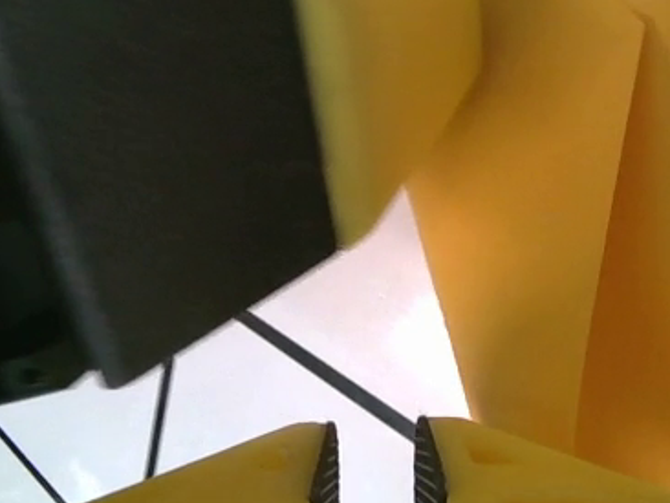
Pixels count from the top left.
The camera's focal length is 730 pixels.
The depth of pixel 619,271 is 0.109 m.
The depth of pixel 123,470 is 0.213 m.
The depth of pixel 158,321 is 0.088 m.
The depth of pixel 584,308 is 0.113 m.
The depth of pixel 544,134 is 0.112 m.
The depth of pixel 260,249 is 0.087 m.
